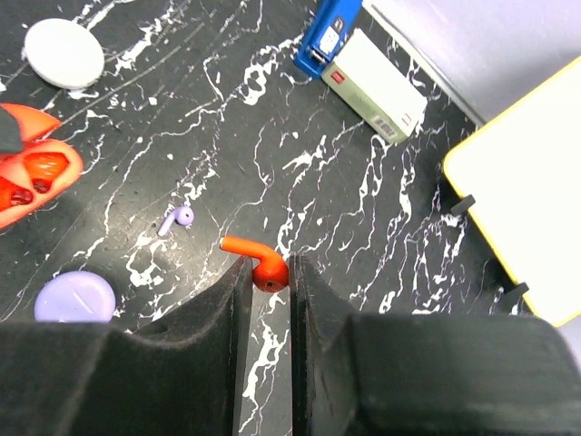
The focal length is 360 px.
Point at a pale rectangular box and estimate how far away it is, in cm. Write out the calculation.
Position in the image: (364, 77)
Opposite edges: (339, 52), (414, 128)
Apparent span = sqrt((414 - 339)**2 + (128 - 52)**2) = 107 px
Real span ~ 11.2 cm
Distance = focal length * real span / apparent span = 360 * 11.2 / 107 = 37.7 cm
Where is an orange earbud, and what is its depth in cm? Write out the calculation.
Position in the image: (270, 272)
Opposite edges: (237, 238), (284, 288)
Apparent span = sqrt((284 - 237)**2 + (288 - 238)**2) = 69 px
Real span ~ 2.8 cm
Distance = focal length * real span / apparent span = 360 * 2.8 / 69 = 14.6 cm
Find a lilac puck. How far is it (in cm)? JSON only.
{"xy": [79, 295], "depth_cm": 24.5}
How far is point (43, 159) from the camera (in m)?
0.148
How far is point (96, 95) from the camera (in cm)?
28.1
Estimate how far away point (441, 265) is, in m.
0.440
